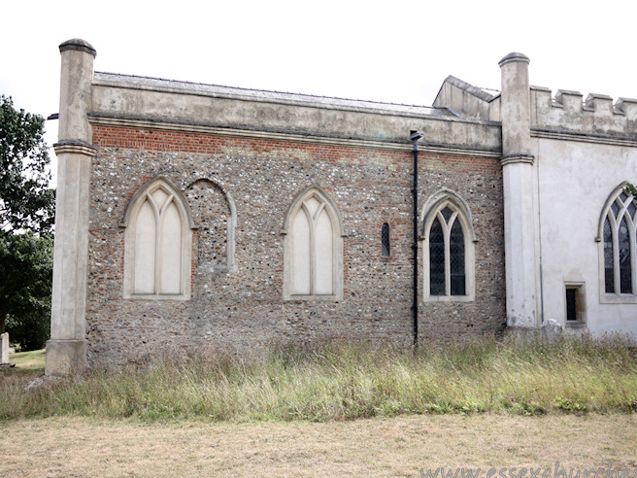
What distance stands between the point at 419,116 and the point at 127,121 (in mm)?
7119

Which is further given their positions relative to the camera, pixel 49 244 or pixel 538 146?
pixel 49 244

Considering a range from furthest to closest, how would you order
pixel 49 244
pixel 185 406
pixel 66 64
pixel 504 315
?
pixel 49 244 > pixel 504 315 > pixel 66 64 > pixel 185 406

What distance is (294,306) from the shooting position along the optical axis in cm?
1285

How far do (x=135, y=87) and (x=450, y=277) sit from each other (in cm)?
886

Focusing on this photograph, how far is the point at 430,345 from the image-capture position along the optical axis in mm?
13196

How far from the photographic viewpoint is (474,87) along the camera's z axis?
16620mm

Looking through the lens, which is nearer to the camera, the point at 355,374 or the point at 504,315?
the point at 355,374

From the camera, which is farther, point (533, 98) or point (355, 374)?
point (533, 98)

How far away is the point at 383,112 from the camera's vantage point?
14.0m

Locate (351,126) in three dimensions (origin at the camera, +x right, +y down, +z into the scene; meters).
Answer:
(0.82, -2.82, 13.74)

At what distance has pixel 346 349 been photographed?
12.1 meters

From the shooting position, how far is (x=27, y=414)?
9.16 meters

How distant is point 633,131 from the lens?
601 inches

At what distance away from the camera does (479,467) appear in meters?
5.69

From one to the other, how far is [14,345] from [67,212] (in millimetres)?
23793

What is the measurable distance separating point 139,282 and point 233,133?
13.2 ft

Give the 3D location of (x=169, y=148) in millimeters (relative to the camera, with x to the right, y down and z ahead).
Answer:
(-3386, -2064, 12438)

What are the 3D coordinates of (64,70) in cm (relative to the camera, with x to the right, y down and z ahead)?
(-556, -369, 1200)

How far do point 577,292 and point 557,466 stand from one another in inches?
390

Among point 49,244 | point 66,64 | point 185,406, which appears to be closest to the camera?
point 185,406

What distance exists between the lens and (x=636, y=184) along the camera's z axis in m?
15.1

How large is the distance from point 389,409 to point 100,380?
5.58 meters
